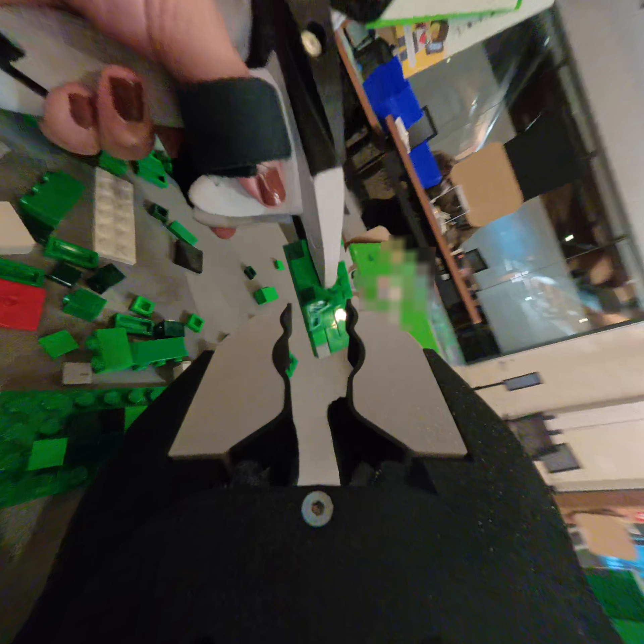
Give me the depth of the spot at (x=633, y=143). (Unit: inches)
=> 99.8
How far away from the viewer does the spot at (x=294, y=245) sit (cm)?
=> 13.7
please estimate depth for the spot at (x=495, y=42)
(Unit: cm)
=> 286.4
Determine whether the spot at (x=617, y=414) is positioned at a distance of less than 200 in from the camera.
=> yes
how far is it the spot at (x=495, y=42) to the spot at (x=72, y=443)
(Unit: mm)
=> 4521
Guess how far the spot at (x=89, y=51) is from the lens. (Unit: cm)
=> 8.4
